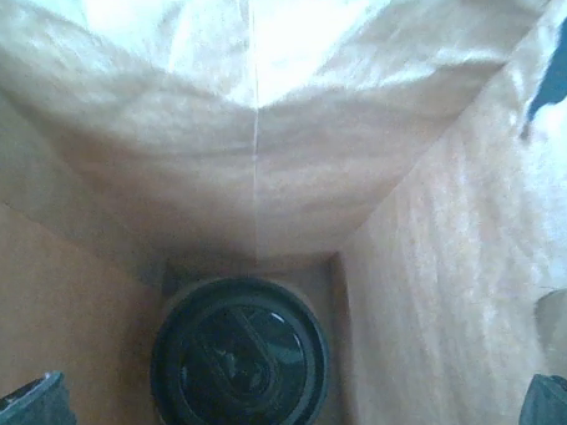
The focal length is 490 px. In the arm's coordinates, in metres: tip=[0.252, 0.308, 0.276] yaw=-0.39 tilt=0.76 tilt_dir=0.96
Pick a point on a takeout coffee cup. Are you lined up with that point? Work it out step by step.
Takeout coffee cup: pixel (241, 368)
Where the gripper would land if lowered straight down: (235, 385)
Gap right in the image ≈ 0.002 m
Gap up in the image ≈ 0.007 m
Image right, in the arm's axes = (cos(yaw), sin(yaw)) = (cos(-0.39), sin(-0.39)) = (0.925, -0.380)
Image up, in the arm's axes = (-sin(yaw), cos(yaw)) = (0.380, 0.925)
Move = gap right × image right + gap up × image up = 0.002 × (0.925, -0.380) + 0.007 × (0.380, 0.925) = (0.005, 0.006) m
Goal = tip + move = (0.252, 0.308) + (0.005, 0.006) = (0.257, 0.314) m
Length of the move = √(0.005² + 0.006²) = 0.008 m
Lined up (within 0.02 m)? 0.008 < 0.02, so yes
